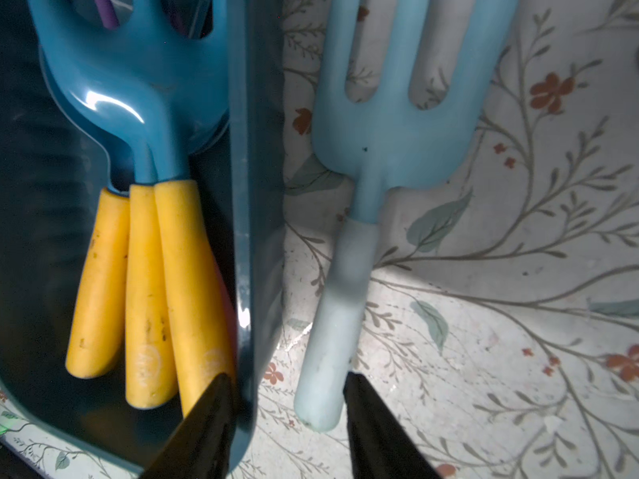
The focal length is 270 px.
* **the point at x=237, y=449 distance to camera:** 101 mm
* **Distance (the point at x=124, y=456, the point at x=237, y=449):** 63 mm
* **distance from camera to the point at x=343, y=248:** 123 mm
* **d(the point at x=343, y=248, the point at x=312, y=314):** 49 mm
* **depth at the point at x=114, y=402:** 136 mm
* **the point at x=124, y=456 depth:** 116 mm
